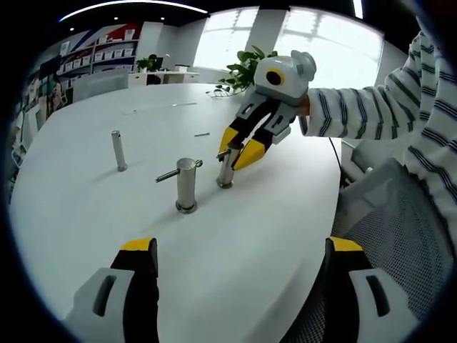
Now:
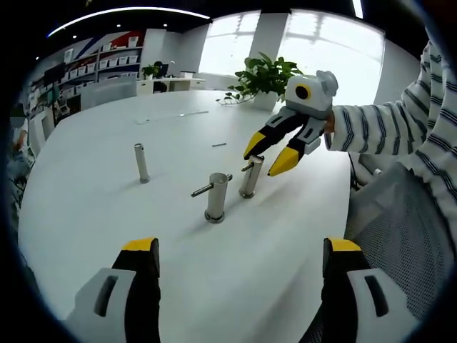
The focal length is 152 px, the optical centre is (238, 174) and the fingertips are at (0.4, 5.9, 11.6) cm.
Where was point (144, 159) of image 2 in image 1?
[121, 146]
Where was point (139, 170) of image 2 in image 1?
[116, 158]
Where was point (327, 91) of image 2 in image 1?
[302, 75]
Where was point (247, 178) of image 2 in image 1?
[224, 166]
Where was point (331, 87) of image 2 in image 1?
[308, 70]
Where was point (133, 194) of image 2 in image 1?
[111, 182]
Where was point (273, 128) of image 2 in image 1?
[245, 119]
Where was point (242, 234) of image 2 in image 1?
[215, 225]
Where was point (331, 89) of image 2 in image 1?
[308, 72]
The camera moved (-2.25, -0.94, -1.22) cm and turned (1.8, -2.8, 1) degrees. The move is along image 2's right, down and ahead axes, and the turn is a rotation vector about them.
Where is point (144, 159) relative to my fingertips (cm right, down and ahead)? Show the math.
Match in image 1: (121, 146)
Lens distortion: too large to triangulate
Estimated depth ≈ 19.0 cm
Right of the camera ≈ -13.8 cm
Down from the camera ≈ -2.3 cm
Offset = (right, down, depth) − fingertips = (-13.8, -2.3, 19.0) − (0.4, 5.9, 11.6) = (-14.2, -8.2, 7.4) cm
Between the fingers? no
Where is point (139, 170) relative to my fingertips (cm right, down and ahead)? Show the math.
Match in image 1: (116, 158)
Lens distortion: too large to triangulate
Estimated depth ≈ 19.5 cm
Right of the camera ≈ -15.1 cm
Down from the camera ≈ -0.6 cm
Offset = (right, down, depth) − fingertips = (-15.1, -0.6, 19.5) − (0.4, 5.9, 11.6) = (-15.5, -6.5, 7.9) cm
Between the fingers? no
